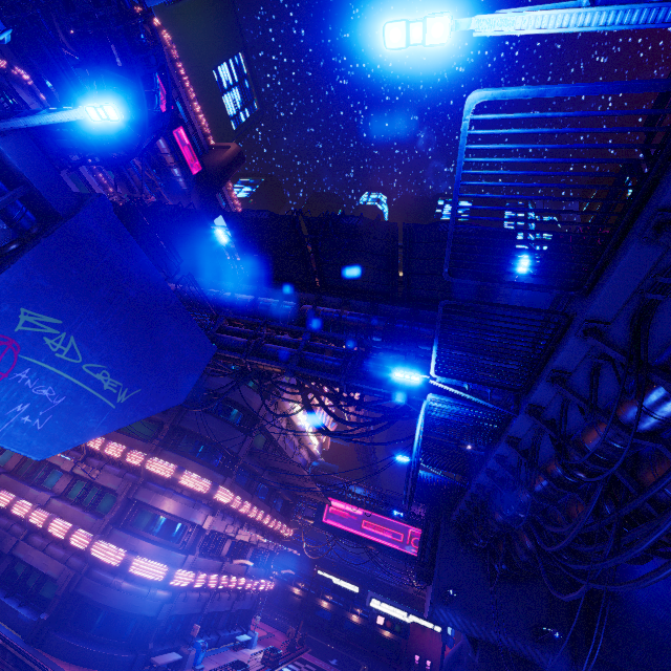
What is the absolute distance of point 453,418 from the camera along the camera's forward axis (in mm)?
10445

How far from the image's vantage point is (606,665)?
654 inches

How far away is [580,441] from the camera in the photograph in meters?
7.25

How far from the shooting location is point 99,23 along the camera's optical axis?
553 inches

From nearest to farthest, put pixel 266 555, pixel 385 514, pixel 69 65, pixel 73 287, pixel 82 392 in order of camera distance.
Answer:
pixel 73 287 < pixel 82 392 < pixel 69 65 < pixel 266 555 < pixel 385 514

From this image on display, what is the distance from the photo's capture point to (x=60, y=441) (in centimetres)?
918

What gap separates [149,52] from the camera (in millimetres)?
14516

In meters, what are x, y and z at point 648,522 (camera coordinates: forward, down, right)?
(6.36, 3.55, 5.93)

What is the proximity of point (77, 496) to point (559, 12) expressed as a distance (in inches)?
1119

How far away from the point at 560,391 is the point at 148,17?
67.2ft

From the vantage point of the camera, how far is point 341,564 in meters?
54.8

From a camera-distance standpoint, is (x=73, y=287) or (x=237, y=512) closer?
(x=73, y=287)

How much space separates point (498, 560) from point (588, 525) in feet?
33.5

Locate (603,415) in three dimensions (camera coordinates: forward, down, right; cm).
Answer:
(602, 144, 481)

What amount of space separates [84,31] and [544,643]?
34.8 metres

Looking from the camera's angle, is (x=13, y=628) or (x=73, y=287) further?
(x=13, y=628)

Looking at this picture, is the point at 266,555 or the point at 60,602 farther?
the point at 266,555

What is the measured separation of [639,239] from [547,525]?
9.76 metres

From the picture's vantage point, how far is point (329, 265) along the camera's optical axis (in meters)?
16.3

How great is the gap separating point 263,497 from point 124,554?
13.9m

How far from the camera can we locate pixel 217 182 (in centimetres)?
5209

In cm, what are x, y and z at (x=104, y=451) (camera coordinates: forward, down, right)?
(2173, 751, -1498)

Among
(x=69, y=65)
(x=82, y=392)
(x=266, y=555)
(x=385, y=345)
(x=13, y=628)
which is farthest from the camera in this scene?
(x=266, y=555)
